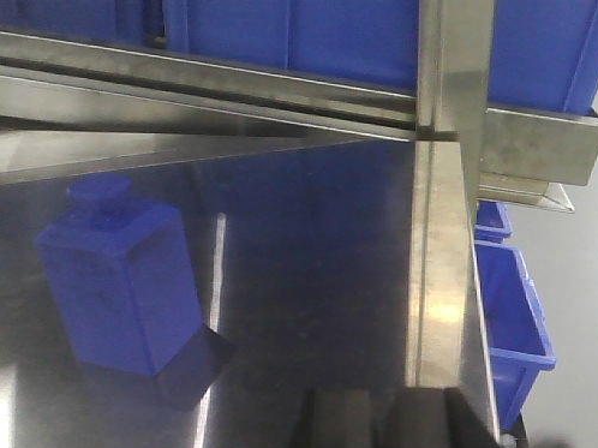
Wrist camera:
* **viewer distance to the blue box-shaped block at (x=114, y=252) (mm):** 247
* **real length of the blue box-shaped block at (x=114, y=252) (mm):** 95
